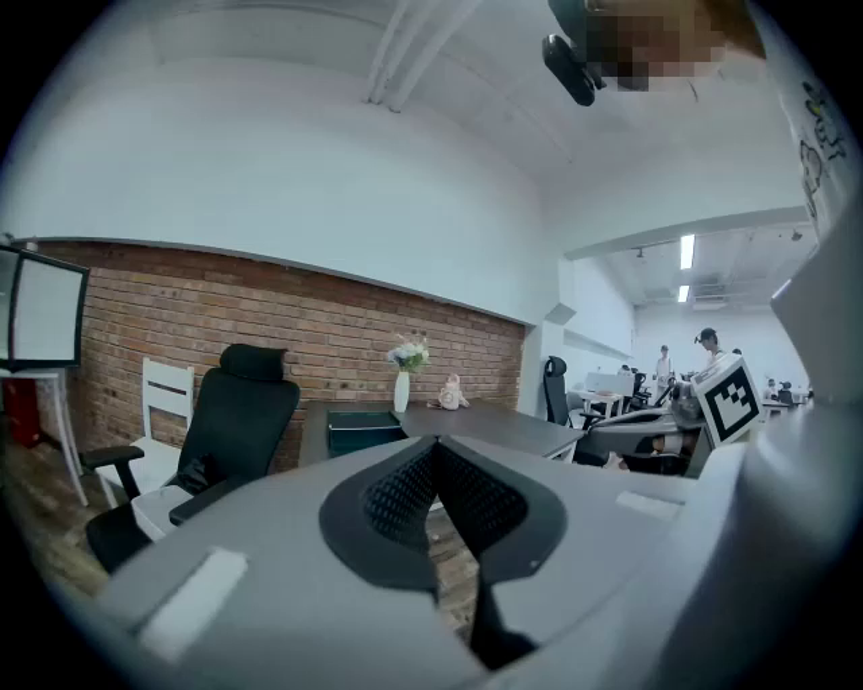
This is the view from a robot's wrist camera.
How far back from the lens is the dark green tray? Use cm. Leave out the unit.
57.6
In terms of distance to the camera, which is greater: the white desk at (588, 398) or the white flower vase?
white desk
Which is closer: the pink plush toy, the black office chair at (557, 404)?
pink plush toy
